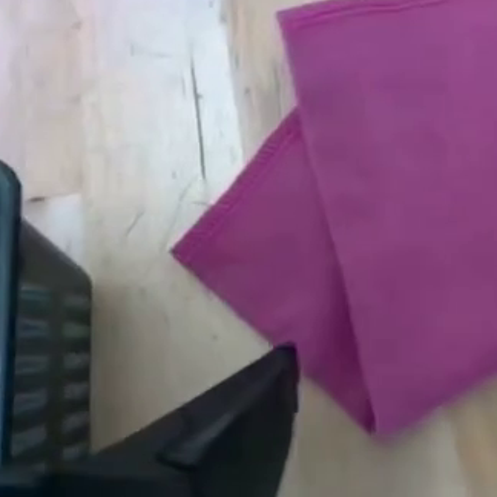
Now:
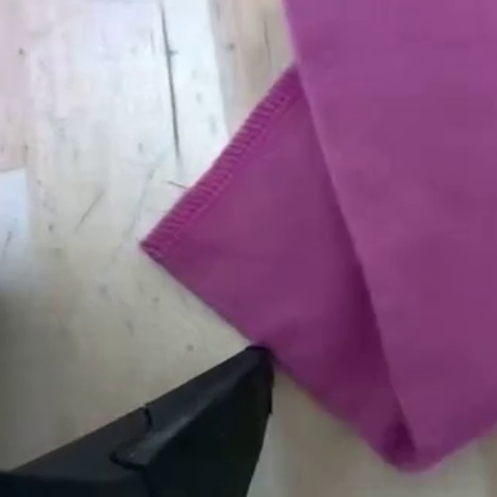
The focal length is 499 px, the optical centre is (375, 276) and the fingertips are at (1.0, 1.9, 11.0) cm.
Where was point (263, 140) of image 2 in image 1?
[271, 166]
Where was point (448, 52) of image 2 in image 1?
[417, 97]
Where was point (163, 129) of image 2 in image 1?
[192, 159]
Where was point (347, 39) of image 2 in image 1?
[339, 85]
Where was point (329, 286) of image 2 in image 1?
[322, 286]
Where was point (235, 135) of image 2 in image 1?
[249, 163]
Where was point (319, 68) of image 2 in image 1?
[316, 112]
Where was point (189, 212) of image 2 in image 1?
[210, 226]
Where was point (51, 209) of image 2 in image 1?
[101, 225]
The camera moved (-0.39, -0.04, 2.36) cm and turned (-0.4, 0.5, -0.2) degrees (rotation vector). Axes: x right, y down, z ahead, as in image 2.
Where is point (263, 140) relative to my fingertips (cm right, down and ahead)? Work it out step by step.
Same point in image 1: (271, 166)
Lens distortion: small
Without the rotation = (271, 166) rotated by (0.4, -0.5, 0.2) degrees = (267, 162)
Shift in y = 162 − 140 = 22 px
Pixels from centre = 162 − 276 = -114 px
Depth = (focal length × move down − pixels from centre × move ahead) ÷ shift = (499 × (-0.04) − (-114) × 2.36) ÷ 22 = (-19.96 − (-269.04)) ÷ 22 = 249.08 ÷ 22 = 11.3 cm
Right of the camera = (x − centre x) × depth ÷ focal length = (263 − 375) × 11.3 ÷ 499 = -2.5 cm
Down from the camera = (y − centre y) × depth ÷ focal length = (140 − 276) × 11.3 ÷ 499 = -3.1 cm
Offset = (right, down, depth) − fingertips = (-2.5, -3.1, 11.3) − (1.0, 1.9, 11.0) = (-3.5, -5.0, 0.3) cm
Is that point where the fingertips would close? no
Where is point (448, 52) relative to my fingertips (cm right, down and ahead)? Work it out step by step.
Same point in image 1: (417, 97)
Lens distortion: small
Without the rotation = (417, 97) rotated by (0.4, -0.5, 0.2) degrees = (413, 93)
Shift in y = 93 − 52 = 41 px
Pixels from centre = 93 − 276 = -183 px
Depth = (focal length × move down − pixels from centre × move ahead) ÷ shift = (499 × (-0.04) − (-183) × 2.36) ÷ 41 = (-19.96 − (-431.88)) ÷ 41 = 411.92 ÷ 41 = 10.0 cm
Right of the camera = (x − centre x) × depth ÷ focal length = (448 − 375) × 10.0 ÷ 499 = 1.5 cm
Down from the camera = (y − centre y) × depth ÷ focal length = (52 − 276) × 10.0 ÷ 499 = -4.5 cm
Offset = (right, down, depth) − fingertips = (1.5, -4.5, 10.0) − (1.0, 1.9, 11.0) = (0.5, -6.4, -1.0) cm
Is that point where the fingertips would close? no
